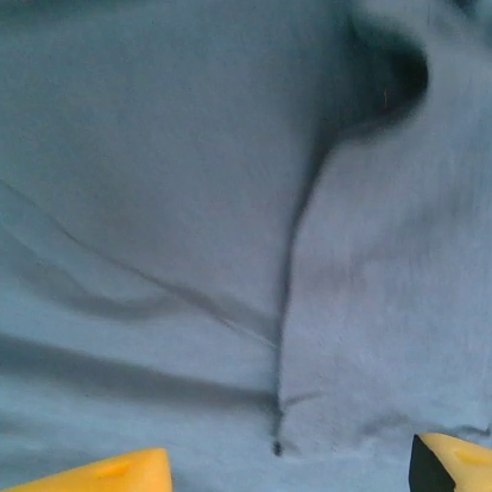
**Check whether the fabric at (232, 234) sits less than 3.5 inches away from the jaw tips.
[a] No
[b] Yes**
b

